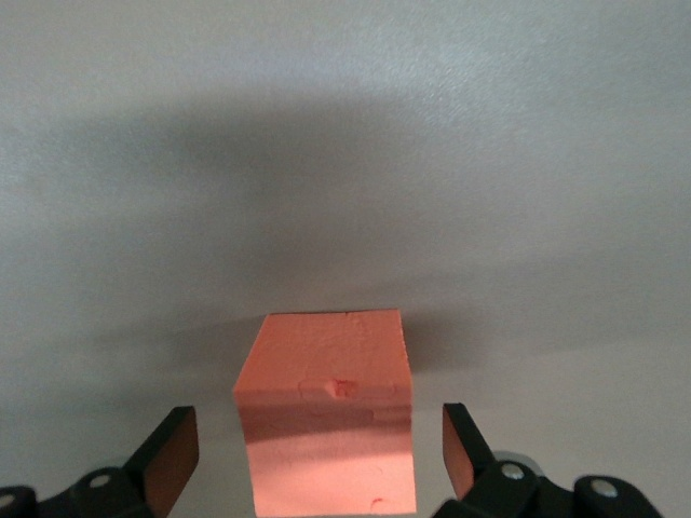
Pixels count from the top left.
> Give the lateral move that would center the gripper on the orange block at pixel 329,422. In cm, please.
right by 0.4
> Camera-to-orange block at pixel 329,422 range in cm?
14.0
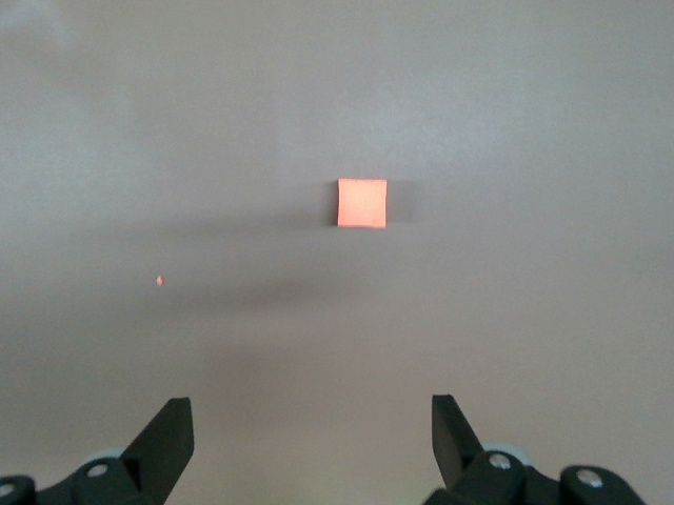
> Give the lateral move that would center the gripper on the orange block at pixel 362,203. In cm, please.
right by 4.4
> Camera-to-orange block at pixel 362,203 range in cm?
53.0
